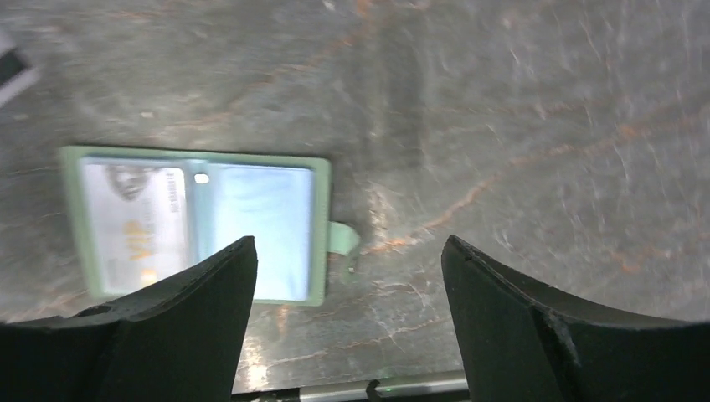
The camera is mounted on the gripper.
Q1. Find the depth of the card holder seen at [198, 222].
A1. I'd say 227 mm.

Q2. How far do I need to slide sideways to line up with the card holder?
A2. Something like 96 mm left.

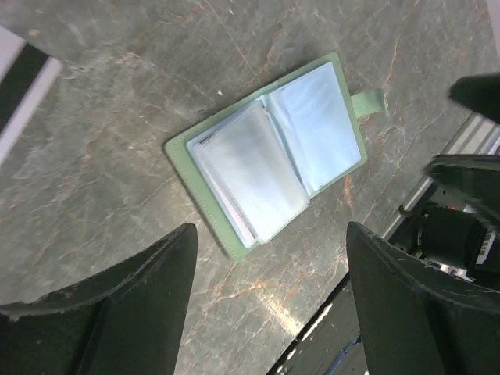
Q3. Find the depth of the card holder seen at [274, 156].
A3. I'd say 259 mm.

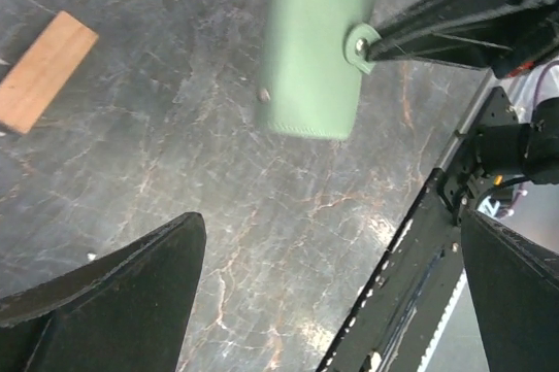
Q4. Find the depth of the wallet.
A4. I'd say 210 mm.

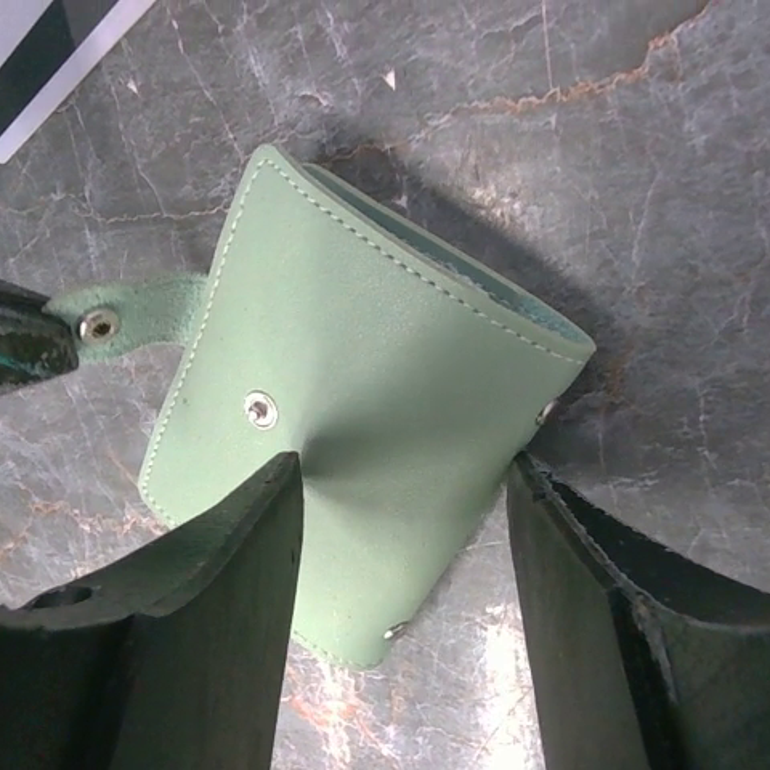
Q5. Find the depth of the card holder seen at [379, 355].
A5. I'd say 135 mm.

